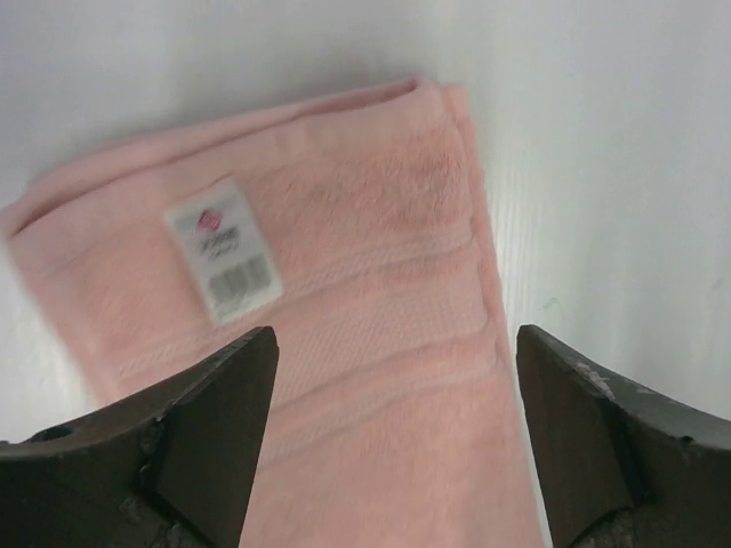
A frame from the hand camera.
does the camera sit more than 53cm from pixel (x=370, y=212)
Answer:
Nope
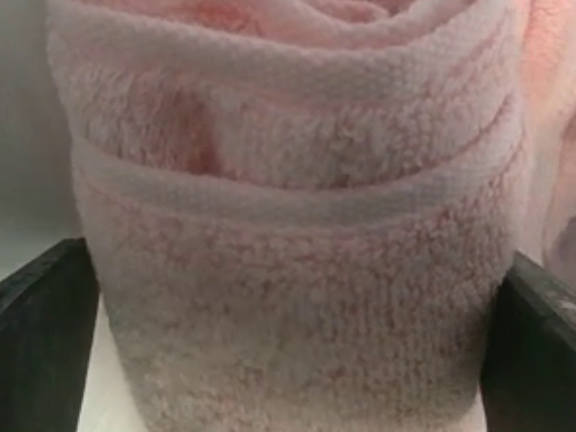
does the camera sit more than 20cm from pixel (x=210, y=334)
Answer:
Nope
